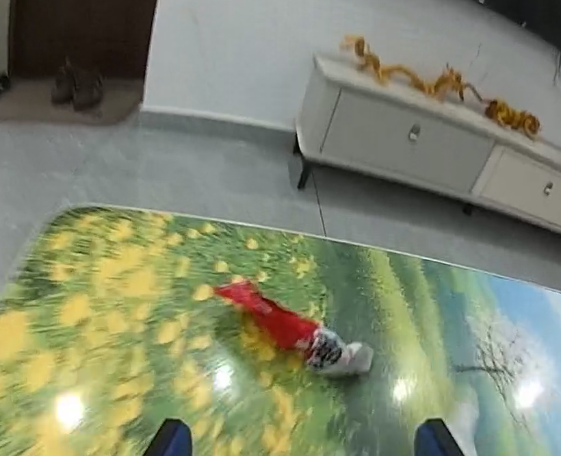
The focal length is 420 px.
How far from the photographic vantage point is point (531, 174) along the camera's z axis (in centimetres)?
140.3

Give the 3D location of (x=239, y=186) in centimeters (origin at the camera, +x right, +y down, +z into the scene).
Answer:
(-13.4, -13.7, 136.7)

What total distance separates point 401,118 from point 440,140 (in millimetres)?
167

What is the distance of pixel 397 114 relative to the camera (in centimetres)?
127.7

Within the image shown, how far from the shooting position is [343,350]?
245 millimetres

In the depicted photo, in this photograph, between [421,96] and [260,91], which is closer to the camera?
[421,96]

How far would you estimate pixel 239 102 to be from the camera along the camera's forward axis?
1.567m

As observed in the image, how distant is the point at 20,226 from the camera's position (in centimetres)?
99.8

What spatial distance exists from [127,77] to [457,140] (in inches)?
63.28

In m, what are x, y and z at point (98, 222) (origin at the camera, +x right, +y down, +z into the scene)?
(-0.151, -0.010, 0.328)

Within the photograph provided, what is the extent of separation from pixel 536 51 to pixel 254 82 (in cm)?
113.7

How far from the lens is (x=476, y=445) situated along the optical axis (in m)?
0.225

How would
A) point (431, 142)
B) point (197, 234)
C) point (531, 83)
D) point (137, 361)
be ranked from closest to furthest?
point (137, 361) < point (197, 234) < point (431, 142) < point (531, 83)

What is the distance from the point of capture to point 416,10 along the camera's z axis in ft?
4.391

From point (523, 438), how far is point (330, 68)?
1.264 metres

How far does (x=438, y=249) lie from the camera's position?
1.340 meters

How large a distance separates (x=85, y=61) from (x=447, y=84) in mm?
1727

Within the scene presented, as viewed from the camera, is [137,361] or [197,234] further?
[197,234]

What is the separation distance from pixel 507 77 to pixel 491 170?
44.5 centimetres

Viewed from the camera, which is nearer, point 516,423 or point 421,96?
point 516,423

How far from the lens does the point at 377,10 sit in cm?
134.7

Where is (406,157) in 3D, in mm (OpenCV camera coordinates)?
(419, -250, 1369)

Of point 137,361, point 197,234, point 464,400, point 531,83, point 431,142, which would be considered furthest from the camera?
point 531,83
